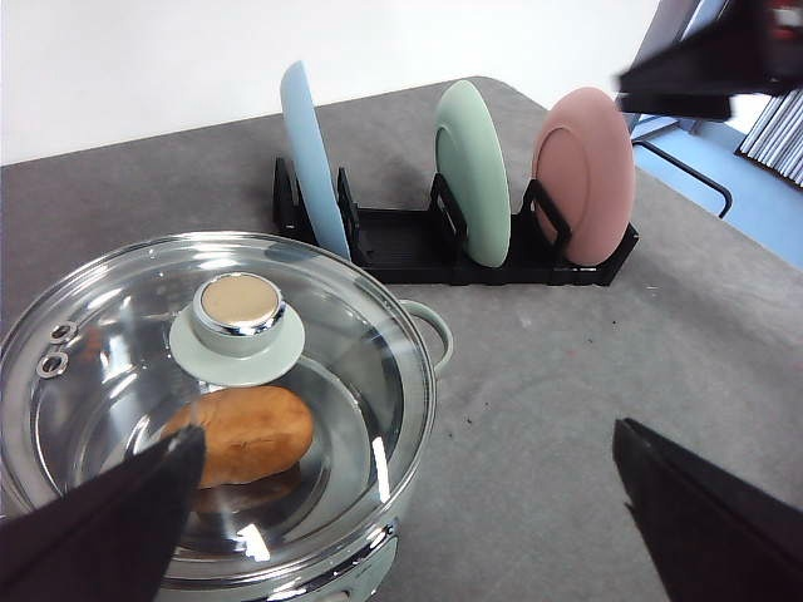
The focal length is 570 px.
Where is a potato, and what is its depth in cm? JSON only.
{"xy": [257, 427], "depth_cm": 36.0}
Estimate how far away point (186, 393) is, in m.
0.429
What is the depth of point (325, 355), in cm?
45.5
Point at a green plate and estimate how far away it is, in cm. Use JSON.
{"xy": [469, 162], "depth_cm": 55.1}
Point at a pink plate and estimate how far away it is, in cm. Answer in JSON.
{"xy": [584, 166], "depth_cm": 60.0}
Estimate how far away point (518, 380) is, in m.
0.570
